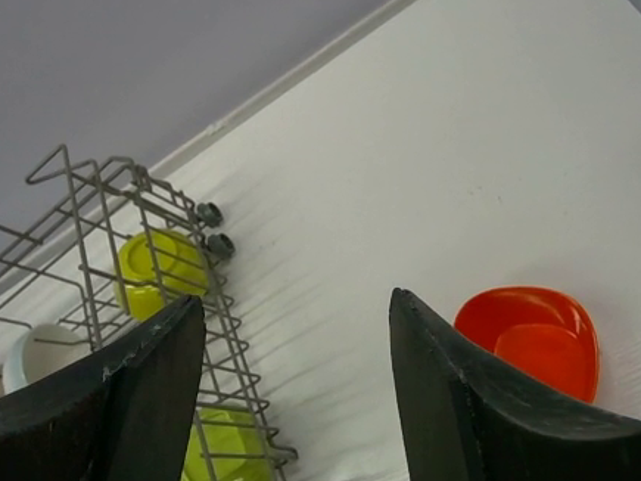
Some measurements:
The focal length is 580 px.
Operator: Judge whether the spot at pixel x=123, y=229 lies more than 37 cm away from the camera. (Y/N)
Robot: Y
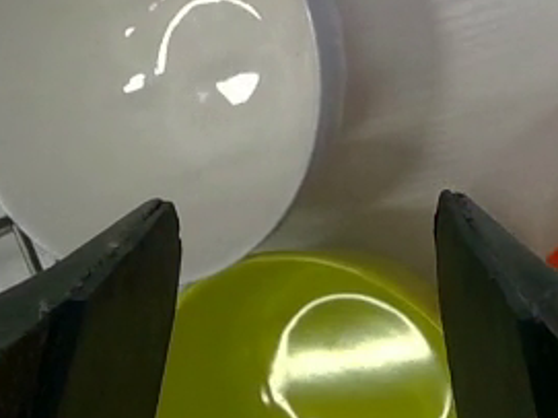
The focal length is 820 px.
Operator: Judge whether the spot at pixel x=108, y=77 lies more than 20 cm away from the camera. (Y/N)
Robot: Y
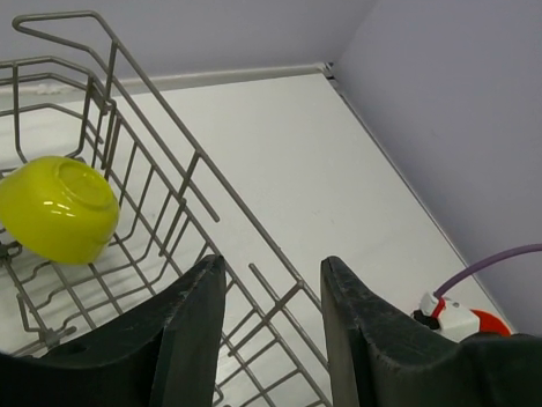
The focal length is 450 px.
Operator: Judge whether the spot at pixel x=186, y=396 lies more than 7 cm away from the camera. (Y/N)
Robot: Y
